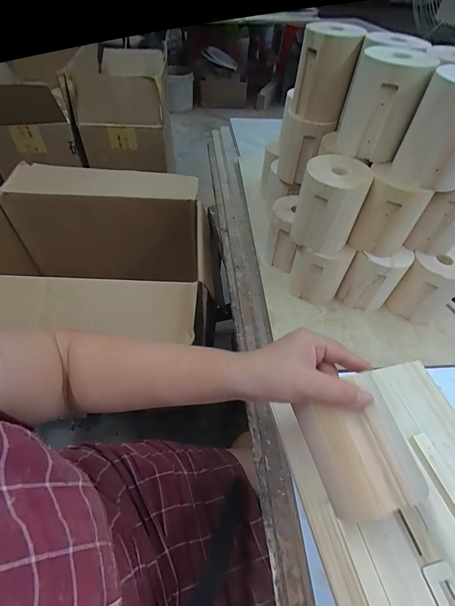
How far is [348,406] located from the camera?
0.814ft

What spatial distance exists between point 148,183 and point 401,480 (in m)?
0.810

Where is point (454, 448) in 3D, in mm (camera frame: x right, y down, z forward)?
(248, 159, 340)

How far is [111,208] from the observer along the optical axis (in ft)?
2.388

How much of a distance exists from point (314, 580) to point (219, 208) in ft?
2.090

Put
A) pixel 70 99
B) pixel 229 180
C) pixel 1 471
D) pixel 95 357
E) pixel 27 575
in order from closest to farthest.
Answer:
pixel 27 575 < pixel 1 471 < pixel 95 357 < pixel 229 180 < pixel 70 99

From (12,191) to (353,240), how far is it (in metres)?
0.719

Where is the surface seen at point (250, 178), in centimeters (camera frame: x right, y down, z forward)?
(5.3, -28.1, 70.3)

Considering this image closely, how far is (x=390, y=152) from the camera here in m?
0.378

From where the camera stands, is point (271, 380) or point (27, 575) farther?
point (271, 380)

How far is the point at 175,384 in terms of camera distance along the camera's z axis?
0.908ft

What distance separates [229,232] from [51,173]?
49.5 centimetres

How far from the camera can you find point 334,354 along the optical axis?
281mm

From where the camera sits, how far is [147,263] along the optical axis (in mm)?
937

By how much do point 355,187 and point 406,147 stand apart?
0.252ft

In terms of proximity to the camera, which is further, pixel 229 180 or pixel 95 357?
pixel 229 180

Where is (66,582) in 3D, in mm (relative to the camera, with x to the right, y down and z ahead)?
(-83, 144, 161)

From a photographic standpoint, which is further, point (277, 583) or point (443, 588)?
point (277, 583)

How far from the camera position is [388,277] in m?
0.436

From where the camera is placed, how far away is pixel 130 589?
0.280m

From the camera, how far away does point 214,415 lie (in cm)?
101.0

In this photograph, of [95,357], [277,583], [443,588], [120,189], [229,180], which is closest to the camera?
[443,588]

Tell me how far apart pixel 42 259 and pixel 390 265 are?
2.847ft
